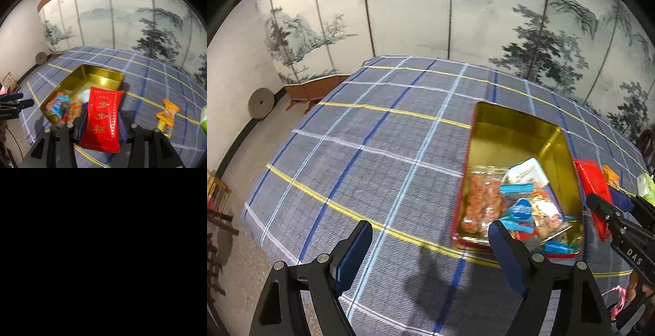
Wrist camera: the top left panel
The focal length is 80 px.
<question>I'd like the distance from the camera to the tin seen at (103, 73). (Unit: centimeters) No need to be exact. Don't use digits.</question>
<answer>Twenty-nine centimetres</answer>
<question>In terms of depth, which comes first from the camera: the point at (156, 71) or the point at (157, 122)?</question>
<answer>The point at (157, 122)</answer>
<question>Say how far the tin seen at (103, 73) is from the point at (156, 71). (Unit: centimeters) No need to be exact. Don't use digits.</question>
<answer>Twenty-six centimetres</answer>
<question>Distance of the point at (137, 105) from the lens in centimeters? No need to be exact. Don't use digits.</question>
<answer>Twenty-one centimetres</answer>
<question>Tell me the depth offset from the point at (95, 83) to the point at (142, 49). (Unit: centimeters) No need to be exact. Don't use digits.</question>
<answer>Forty-seven centimetres</answer>
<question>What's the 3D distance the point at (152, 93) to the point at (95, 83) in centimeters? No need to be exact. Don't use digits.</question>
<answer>Twenty-one centimetres</answer>
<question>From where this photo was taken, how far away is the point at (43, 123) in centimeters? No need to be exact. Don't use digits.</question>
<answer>Nineteen centimetres</answer>
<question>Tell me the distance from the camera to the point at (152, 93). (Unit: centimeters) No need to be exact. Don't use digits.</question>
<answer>Twenty-three centimetres</answer>
